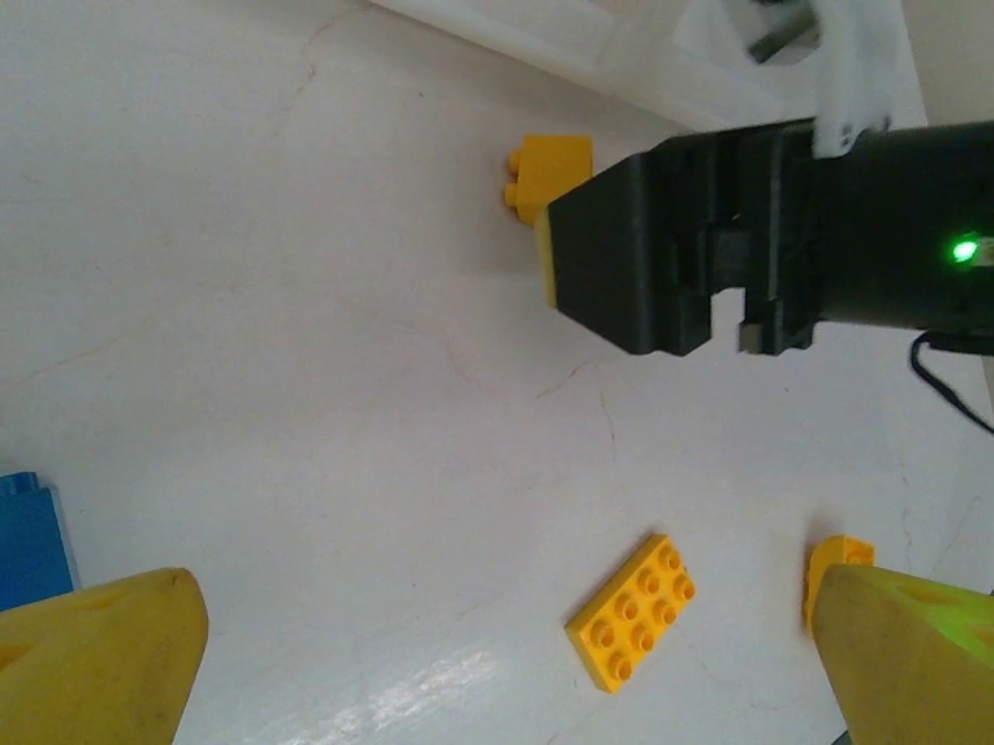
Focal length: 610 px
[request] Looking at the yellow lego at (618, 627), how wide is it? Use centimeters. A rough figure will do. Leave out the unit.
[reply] 3
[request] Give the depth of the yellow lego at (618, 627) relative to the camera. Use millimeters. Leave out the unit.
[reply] 248
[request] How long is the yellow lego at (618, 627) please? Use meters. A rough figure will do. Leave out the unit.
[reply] 0.06
